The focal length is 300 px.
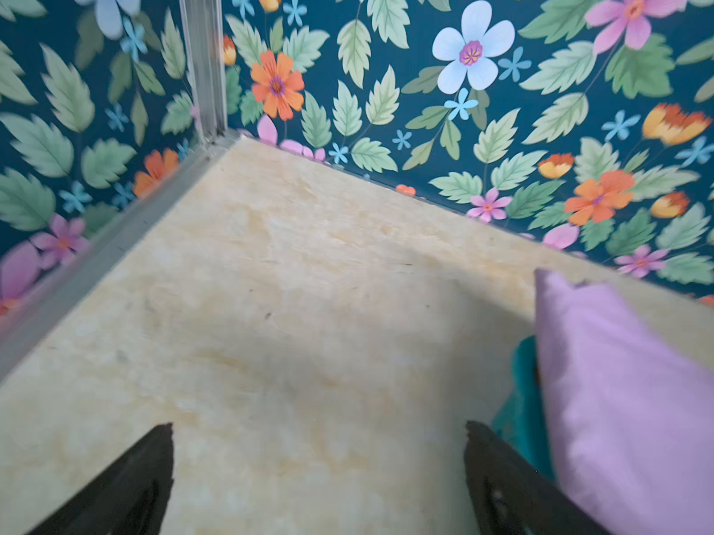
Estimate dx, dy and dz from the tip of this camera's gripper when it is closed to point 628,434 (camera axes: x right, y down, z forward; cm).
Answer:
(14.5, 2.9, 7.0)

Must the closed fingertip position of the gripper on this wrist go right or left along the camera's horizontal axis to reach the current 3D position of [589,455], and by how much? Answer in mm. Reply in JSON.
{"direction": "right", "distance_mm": 120}

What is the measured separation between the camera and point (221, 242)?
0.338 metres

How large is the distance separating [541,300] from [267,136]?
0.439 meters

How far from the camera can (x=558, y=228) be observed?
0.501m

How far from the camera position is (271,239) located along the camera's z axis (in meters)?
0.358

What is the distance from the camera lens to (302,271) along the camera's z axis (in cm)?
34.0

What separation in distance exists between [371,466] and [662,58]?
48.4 cm

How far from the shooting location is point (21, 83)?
22.2cm

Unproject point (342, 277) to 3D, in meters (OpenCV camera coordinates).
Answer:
(-0.020, 0.011, 0.348)

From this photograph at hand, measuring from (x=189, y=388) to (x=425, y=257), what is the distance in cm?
30.7

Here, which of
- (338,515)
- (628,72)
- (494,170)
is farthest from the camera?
(494,170)

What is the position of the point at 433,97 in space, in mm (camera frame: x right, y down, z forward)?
(97, -209, 402)

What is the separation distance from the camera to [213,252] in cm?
32.6

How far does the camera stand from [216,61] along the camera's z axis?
408 millimetres

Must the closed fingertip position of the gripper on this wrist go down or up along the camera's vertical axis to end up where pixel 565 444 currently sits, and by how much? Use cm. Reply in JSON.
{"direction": "down", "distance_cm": 3.3}

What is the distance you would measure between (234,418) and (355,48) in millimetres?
413

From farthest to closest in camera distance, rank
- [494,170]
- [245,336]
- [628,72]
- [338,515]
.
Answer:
[494,170], [628,72], [245,336], [338,515]

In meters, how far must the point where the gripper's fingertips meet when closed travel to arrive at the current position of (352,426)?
0.178

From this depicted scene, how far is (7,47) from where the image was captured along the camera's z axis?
20.7 cm

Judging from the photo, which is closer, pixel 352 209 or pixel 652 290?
pixel 352 209

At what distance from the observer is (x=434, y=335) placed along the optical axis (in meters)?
0.334

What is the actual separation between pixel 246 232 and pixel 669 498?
0.373 meters

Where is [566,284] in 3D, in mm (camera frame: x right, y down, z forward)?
(140, 11, 217)

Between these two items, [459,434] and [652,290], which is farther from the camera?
[652,290]

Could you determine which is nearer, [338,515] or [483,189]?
[338,515]

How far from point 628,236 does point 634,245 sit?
0.066 feet
